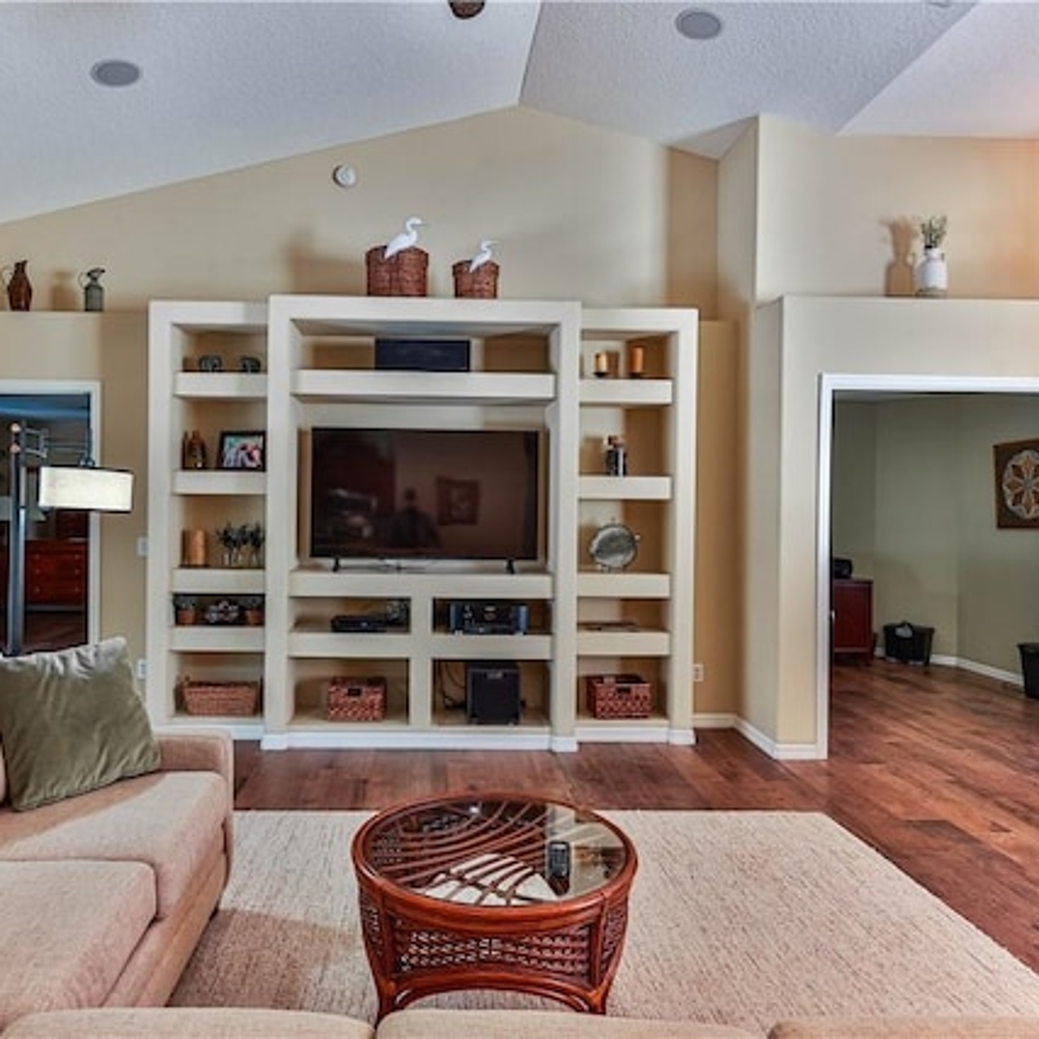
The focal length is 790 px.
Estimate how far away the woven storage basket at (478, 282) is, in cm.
452.7
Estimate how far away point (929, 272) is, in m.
4.406
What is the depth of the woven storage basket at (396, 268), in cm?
445.7
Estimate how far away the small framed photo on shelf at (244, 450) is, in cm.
473.4
